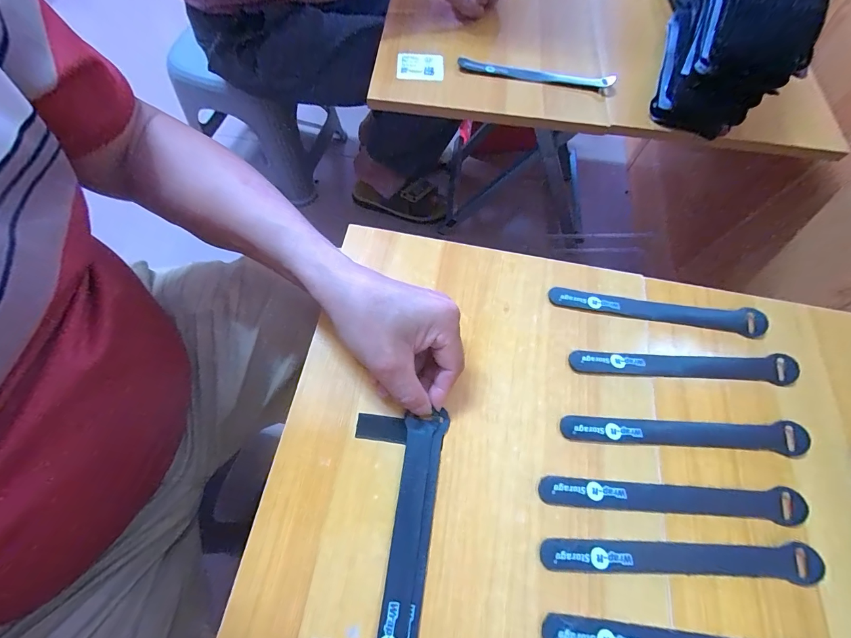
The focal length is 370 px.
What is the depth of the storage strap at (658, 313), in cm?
34.5
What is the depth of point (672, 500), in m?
0.276
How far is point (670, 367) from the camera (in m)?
0.320
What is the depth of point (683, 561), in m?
0.260
